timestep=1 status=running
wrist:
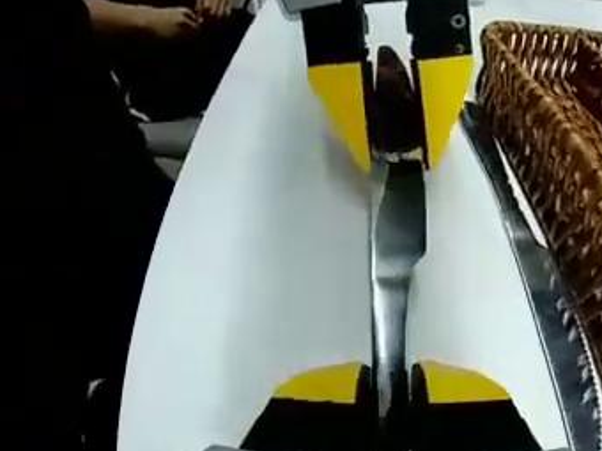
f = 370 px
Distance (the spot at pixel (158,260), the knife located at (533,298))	17.6cm
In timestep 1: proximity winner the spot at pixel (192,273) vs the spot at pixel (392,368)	The spot at pixel (392,368)
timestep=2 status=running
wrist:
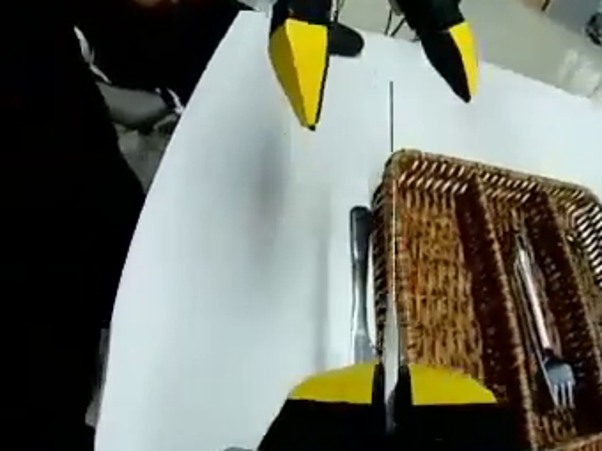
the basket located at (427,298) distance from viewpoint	27.8cm
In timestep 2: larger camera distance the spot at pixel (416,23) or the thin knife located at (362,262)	The thin knife located at (362,262)
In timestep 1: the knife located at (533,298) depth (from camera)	12.9cm
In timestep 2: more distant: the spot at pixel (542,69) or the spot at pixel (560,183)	The spot at pixel (542,69)
